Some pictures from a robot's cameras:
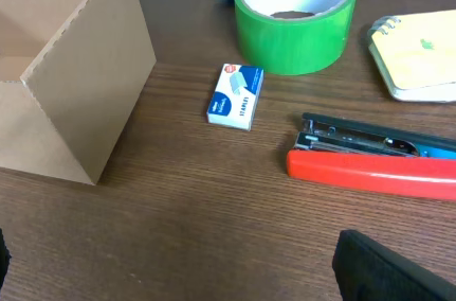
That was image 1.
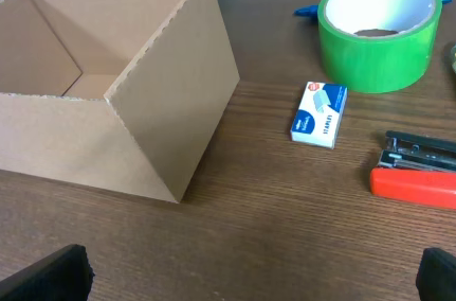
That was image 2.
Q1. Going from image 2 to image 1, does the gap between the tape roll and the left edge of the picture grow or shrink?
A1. Shrink

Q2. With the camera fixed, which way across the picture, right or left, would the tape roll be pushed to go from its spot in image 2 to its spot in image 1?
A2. Left

